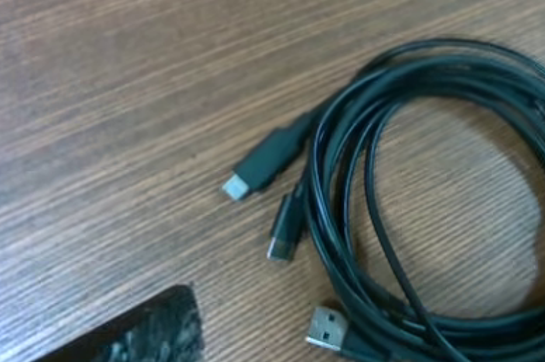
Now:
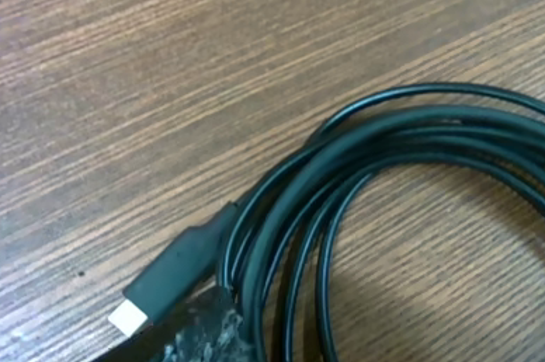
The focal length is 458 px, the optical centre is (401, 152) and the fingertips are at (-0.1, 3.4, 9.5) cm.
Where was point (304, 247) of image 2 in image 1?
[357, 147]
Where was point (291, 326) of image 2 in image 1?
[348, 199]
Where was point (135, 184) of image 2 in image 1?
[228, 95]
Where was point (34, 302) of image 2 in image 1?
[161, 173]
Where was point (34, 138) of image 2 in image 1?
[148, 53]
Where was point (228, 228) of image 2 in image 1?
[306, 131]
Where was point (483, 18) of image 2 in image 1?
out of view
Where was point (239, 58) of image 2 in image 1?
[302, 6]
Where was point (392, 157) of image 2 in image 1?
[419, 90]
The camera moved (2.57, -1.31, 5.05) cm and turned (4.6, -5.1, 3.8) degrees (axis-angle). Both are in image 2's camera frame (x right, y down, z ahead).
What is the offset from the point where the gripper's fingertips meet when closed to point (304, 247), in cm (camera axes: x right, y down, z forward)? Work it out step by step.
Match in image 1: (357, 147)
Lens distortion: small
With the camera's turn undone = (357, 147) rotated by (-4.6, 5.1, -3.8) degrees = (399, 185)
Parallax in x = 399 − 304 = 95 px
Pixels from centre = 399 − 401 = -2 px
Depth = (focal length × move right − pixels from centre × move ahead) ÷ parallax = (458 × 2.57 − (-2) × 5.05) ÷ 95 = (1177.06 − (-10.1)) ÷ 95 = 1187.16 ÷ 95 = 12.5 cm
Right of the camera = (x − centre x) × depth ÷ focal length = (304 − 401) × 12.5 ÷ 458 = -2.6 cm
Down from the camera = (y − centre y) × depth ÷ focal length = (247 − 152) × 12.5 ÷ 458 = 2.6 cm
Offset = (right, down, depth) − fingertips = (-2.6, 2.6, 12.5) − (-0.1, 3.4, 9.5) = (-2.5, -0.8, 3.0) cm
Between the fingers? no
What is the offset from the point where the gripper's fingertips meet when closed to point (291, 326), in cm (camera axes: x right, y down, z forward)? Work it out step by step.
Match in image 1: (348, 199)
Lens distortion: small
With the camera's turn undone = (348, 199) rotated by (-4.6, 5.1, -3.8) degrees = (393, 238)
Parallax in x = 393 − 291 = 102 px
Pixels from centre = 393 − 401 = -8 px
Depth = (focal length × move right − pixels from centre × move ahead) ÷ parallax = (458 × 2.57 − (-8) × 5.05) ÷ 102 = (1177.06 − (-40.4)) ÷ 102 = 1217.46 ÷ 102 = 11.9 cm
Right of the camera = (x − centre x) × depth ÷ focal length = (291 − 401) × 11.9 ÷ 458 = -2.9 cm
Down from the camera = (y − centre y) × depth ÷ focal length = (326 − 152) × 11.9 ÷ 458 = 4.5 cm
Offset = (right, down, depth) − fingertips = (-2.9, 4.5, 11.9) − (-0.1, 3.4, 9.5) = (-2.8, 1.1, 2.4) cm
Between the fingers? no
